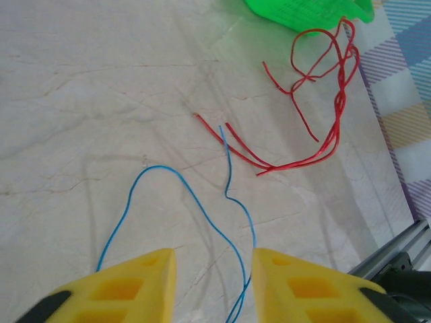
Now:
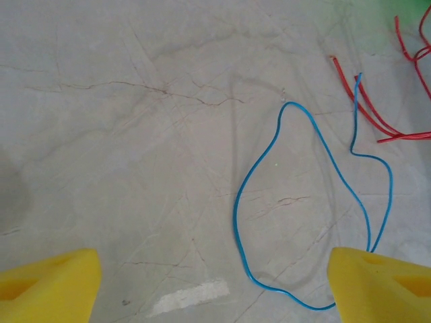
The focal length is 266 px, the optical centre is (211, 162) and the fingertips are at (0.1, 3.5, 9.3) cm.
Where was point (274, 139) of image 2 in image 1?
[128, 205]
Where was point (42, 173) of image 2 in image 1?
out of view
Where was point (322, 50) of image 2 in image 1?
[187, 108]
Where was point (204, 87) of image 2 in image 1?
[53, 177]
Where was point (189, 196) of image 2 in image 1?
[42, 282]
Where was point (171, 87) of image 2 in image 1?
[14, 187]
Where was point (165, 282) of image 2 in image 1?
out of view
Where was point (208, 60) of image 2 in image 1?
[56, 151]
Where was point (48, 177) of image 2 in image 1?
out of view
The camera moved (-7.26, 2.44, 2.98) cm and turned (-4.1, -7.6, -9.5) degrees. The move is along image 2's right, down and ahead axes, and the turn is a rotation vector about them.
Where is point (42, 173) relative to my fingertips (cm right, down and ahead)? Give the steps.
In image 1: out of view, so can't triangulate
Estimated depth ≈ 10.1 cm
Right of the camera = (x - centre x) × depth / focal length = (42 - 211) × 10.1 / 266 = -6.4 cm
Down from the camera = (y - centre y) × depth / focal length = (173 - 162) × 10.1 / 266 = 0.4 cm
From the fingertips = (right, down, depth) - fingertips = (-6.4, 0.4, 10.1) - (0.1, 3.5, 9.3) = (-6.5, -3.1, 0.8) cm
Would closing now pinch that exact spot? no
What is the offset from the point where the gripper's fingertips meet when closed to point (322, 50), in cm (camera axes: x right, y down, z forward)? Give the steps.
In image 1: (187, 108)
Lens distortion: small
With the camera's turn undone = (187, 108) rotated by (4.1, 7.6, 9.5) degrees = (233, 88)
Shift in x = 233 - 322 = -89 px
Pixels from centre = 233 - 211 = 22 px
Depth = (focal length × move right - pixels from centre × move ahead) / shift = (266 × (-7.26) - 22 × 2.98) / (-89) = (-1931.16 - 65.56) / (-89) = -1996.72 / (-89) = 22.4 cm
Right of the camera ≈ 9.5 cm
Down from the camera ≈ -9.6 cm
From the fingertips = (right, down, depth) - fingertips = (9.5, -9.6, 22.4) - (0.1, 3.5, 9.3) = (9.4, -13.1, 13.1) cm
Would closing now pinch that exact spot? no
